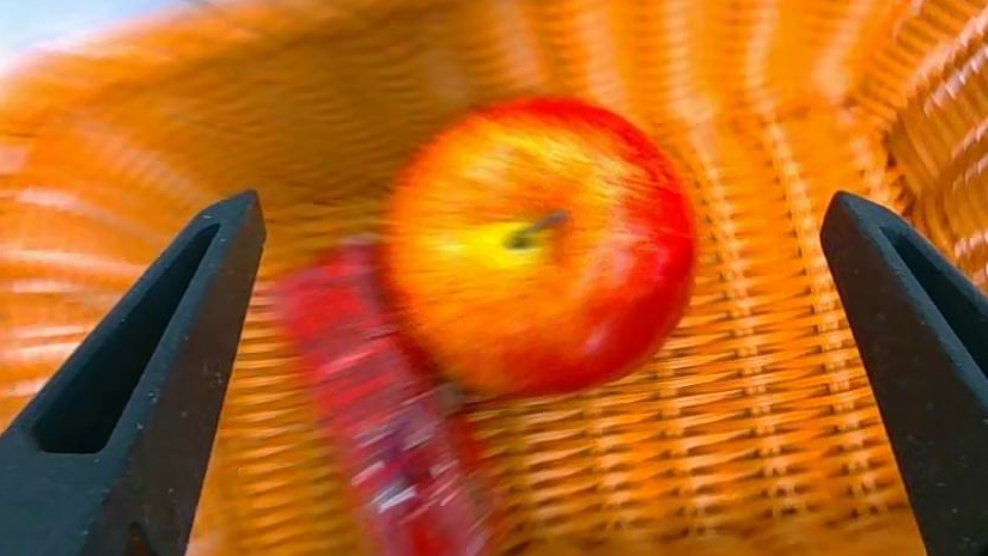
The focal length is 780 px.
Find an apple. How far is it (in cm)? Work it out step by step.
Pixel: (538, 227)
Endpoints: (384, 246), (695, 246)
Size in pixels = 695 − 384 = 311 px
Actual size ≈ 7.6 cm
Depth = focal length × actual size / size in pixels = 780 × 7.6 / 311 = 19.1 cm
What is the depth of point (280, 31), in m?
0.20
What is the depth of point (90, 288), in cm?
22.9
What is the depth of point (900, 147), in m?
0.23
